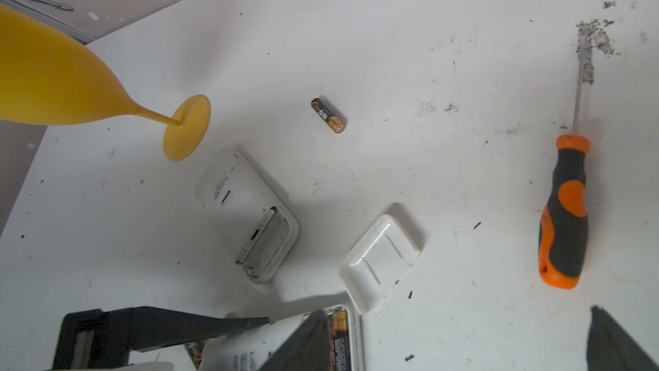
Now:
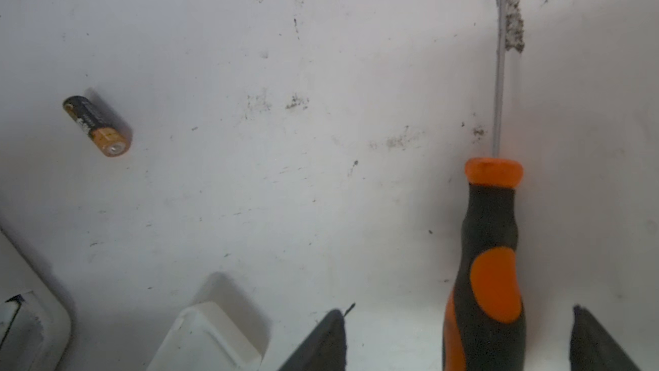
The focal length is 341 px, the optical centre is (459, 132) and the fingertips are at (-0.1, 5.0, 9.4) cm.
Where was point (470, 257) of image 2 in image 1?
[558, 184]
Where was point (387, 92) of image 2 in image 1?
[508, 103]
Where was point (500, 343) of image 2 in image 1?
[574, 227]
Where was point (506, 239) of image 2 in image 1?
[579, 177]
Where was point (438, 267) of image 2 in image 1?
[535, 202]
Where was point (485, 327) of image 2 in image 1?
[567, 217]
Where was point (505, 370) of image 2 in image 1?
[577, 241]
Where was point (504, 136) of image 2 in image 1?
[579, 129]
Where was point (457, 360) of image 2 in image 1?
[549, 233]
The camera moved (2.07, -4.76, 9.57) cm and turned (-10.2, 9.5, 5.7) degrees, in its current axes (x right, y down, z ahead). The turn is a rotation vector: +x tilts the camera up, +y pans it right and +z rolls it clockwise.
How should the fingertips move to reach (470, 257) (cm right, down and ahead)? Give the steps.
Same point in image 1: (558, 184)
Lens distortion: small
Corrected for the turn = (558, 184) rotated by (10.2, -9.5, -5.7) degrees = (500, 115)
Parallax in y = 115 - 257 = -142 px
Pixels from centre = 115 - 132 = -17 px
Depth = (focal length * move down - pixels from centre * move ahead) / parallax = (341 * (-4.76) - (-17) * 9.57) / (-142) = (-1623.16 - (-162.69)) / (-142) = -1460.47 / (-142) = 10.3 cm
Right of the camera ≈ 0.3 cm
Down from the camera ≈ 3.6 cm
From the fingertips = (right, down, depth) - fingertips = (0.3, 3.6, 10.3) - (-0.1, 5.0, 9.4) = (0.4, -1.4, 0.9) cm
Between the fingers? maybe
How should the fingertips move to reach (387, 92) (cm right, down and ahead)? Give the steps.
Same point in image 1: (508, 103)
Lens distortion: small
Corrected for the turn = (508, 103) rotated by (10.2, -9.5, -5.7) degrees = (445, 39)
Parallax in x = 445 - 387 = 58 px
Pixels from centre = 445 - 459 = -14 px
Depth = (focal length * move right - pixels from centre * move ahead) / parallax = (341 * 2.07 - (-14) * 9.57) / 58 = (705.87 - (-133.98)) / 58 = 839.85 / 58 = 14.5 cm
Right of the camera = (x - centre x) * depth / focal length = (387 - 459) * 14.5 / 341 = -3.1 cm
Down from the camera = (y - centre y) * depth / focal length = (92 - 132) * 14.5 / 341 = -1.7 cm
From the fingertips = (right, down, depth) - fingertips = (-3.1, -1.7, 14.5) - (-0.1, 5.0, 9.4) = (-3.0, -6.7, 5.1) cm
Between the fingers? no
